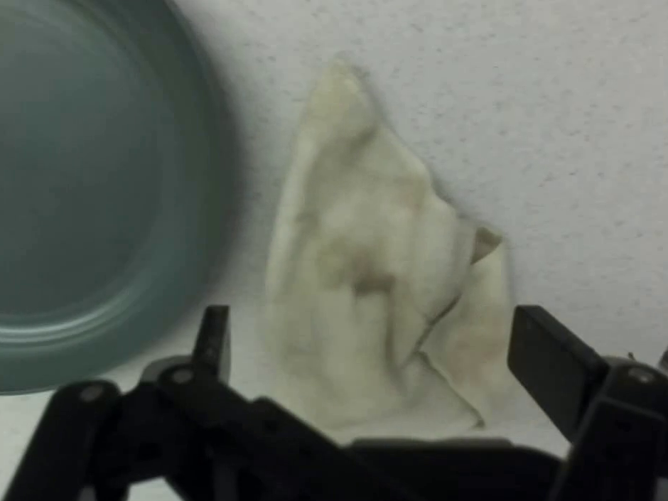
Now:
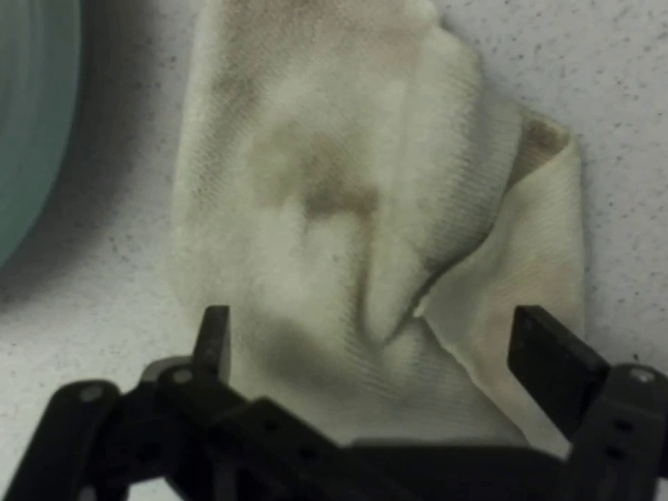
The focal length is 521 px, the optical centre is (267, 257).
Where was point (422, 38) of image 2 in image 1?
[418, 182]
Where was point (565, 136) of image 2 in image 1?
[499, 236]
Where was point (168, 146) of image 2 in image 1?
[252, 247]
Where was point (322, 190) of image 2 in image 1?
[363, 278]
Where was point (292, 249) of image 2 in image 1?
[347, 316]
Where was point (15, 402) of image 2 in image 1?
hidden
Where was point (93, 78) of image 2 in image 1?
[202, 207]
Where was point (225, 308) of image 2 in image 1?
on the gripper
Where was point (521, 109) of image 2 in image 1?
[474, 220]
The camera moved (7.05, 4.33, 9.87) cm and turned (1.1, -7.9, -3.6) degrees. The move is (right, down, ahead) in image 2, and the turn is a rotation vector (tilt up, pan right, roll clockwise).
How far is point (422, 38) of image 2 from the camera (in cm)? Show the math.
Same point in image 1: (418, 182)
Lens distortion: small
With the camera's turn undone = (418, 182) rotated by (-1.1, 7.9, 3.6) degrees = (504, 201)
Shift in y = 201 − 38 = 163 px
Pixels from centre = 201 − 257 = -56 px
Depth = (focal length × move down − pixels from centre × move ahead) / shift = (521 × 4.33 − (-56) × 9.87) / 163 = (2255.93 − (-552.72)) / 163 = 2808.65 / 163 = 17.2 cm
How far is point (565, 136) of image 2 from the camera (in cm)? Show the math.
Same point in image 1: (499, 236)
Lens distortion: small
With the camera's turn undone = (499, 236) rotated by (-1.1, 7.9, 3.6) degrees = (592, 263)
Shift in y = 263 − 136 = 127 px
Pixels from centre = 263 − 257 = 6 px
Depth = (focal length × move down − pixels from centre × move ahead) / shift = (521 × 4.33 − 6 × 9.87) / 127 = (2255.93 − 59.22) / 127 = 2196.71 / 127 = 17.3 cm
